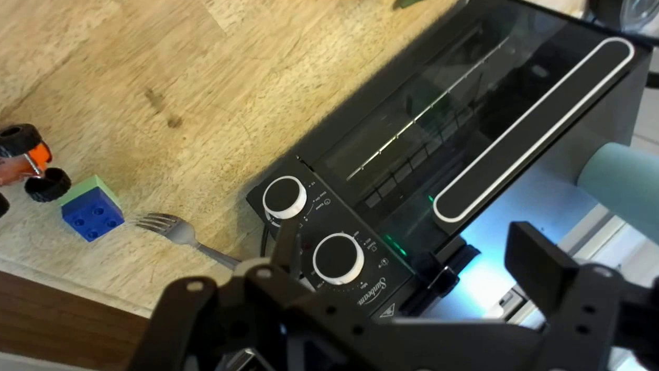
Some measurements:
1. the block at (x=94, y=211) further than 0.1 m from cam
Yes.
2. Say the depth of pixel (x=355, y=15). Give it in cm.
Approximately 39.4 cm.
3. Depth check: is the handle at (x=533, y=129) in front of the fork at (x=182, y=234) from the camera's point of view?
Yes.
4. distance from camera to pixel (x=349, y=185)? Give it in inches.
Approximately 14.8 in.
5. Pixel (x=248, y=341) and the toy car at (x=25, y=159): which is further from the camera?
The toy car at (x=25, y=159).
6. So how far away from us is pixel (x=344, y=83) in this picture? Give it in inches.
Approximately 16.8 in.
